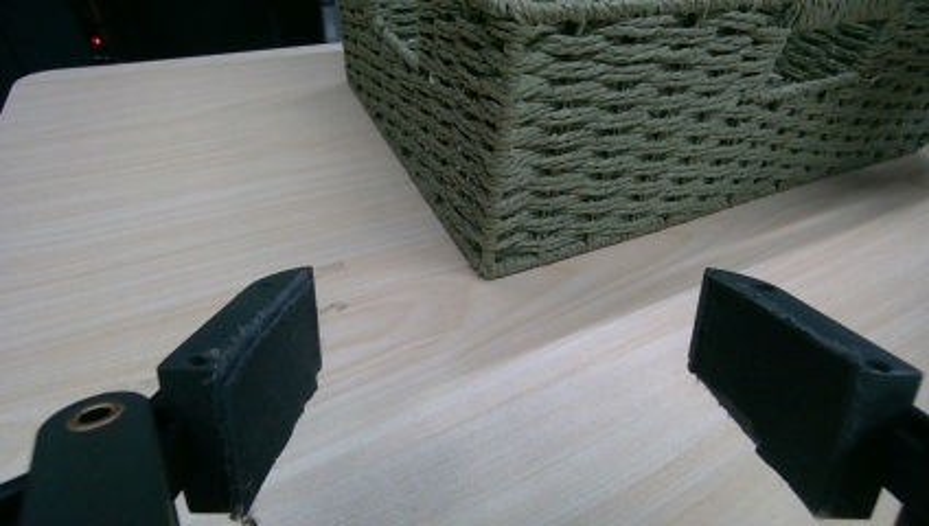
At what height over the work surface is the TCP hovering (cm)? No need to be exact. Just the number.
9
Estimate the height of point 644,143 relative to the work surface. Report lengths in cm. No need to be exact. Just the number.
6
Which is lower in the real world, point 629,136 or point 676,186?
point 676,186
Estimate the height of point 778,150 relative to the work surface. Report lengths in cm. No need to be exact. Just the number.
3
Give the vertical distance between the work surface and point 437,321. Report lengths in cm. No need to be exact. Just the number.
0
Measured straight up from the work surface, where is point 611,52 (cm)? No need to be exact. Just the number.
10
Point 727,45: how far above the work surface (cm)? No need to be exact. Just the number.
10
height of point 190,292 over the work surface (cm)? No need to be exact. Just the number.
0
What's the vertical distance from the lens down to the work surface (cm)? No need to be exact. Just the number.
17
